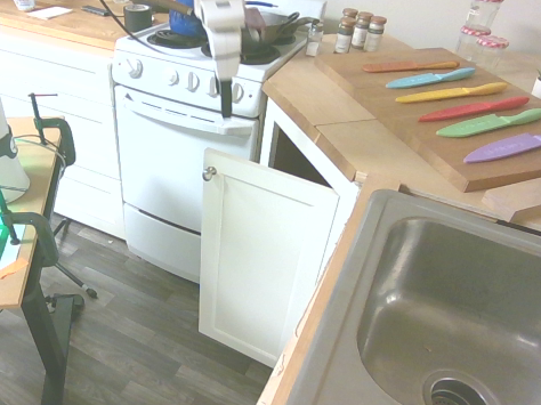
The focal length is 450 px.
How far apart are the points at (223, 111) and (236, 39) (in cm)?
15.7
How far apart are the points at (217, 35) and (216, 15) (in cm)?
3.0
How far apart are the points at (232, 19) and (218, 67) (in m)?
0.075
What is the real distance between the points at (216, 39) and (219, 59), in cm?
3.2
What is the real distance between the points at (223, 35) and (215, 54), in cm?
3.0
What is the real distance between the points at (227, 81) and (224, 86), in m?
0.011
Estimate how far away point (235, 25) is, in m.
0.701
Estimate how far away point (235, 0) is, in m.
0.714
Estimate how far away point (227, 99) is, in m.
0.818
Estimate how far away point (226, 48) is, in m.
0.712
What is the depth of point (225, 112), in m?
0.839
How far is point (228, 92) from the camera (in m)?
0.806
